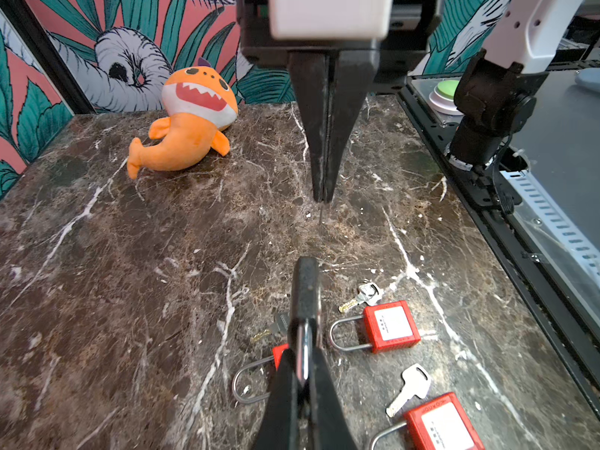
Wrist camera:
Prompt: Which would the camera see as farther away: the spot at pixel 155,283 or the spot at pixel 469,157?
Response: the spot at pixel 469,157

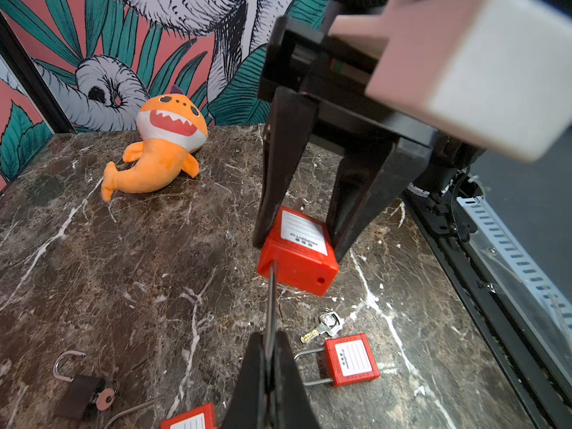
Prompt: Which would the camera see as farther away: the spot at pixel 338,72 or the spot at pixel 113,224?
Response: the spot at pixel 113,224

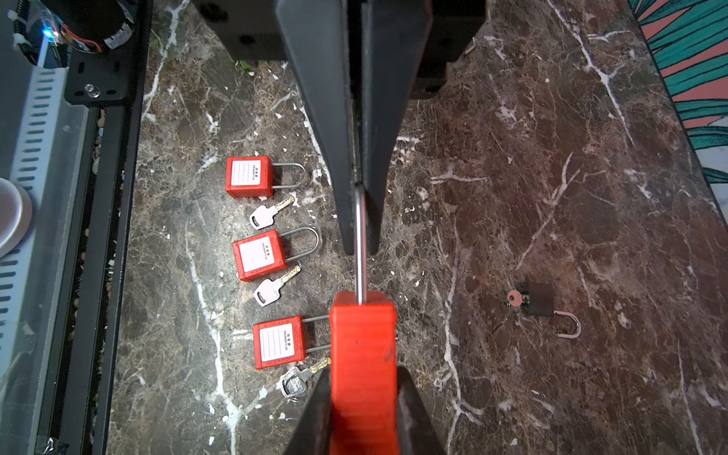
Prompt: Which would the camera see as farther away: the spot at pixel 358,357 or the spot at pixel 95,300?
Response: the spot at pixel 95,300

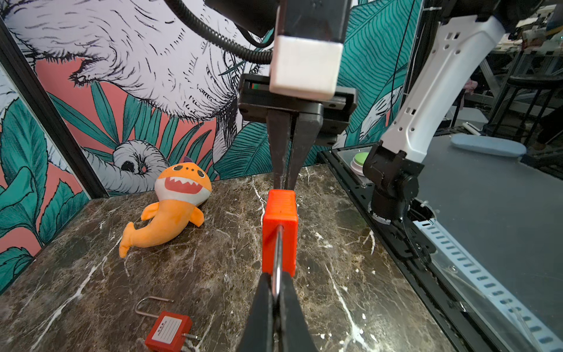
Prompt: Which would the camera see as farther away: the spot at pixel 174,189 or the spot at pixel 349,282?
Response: the spot at pixel 174,189

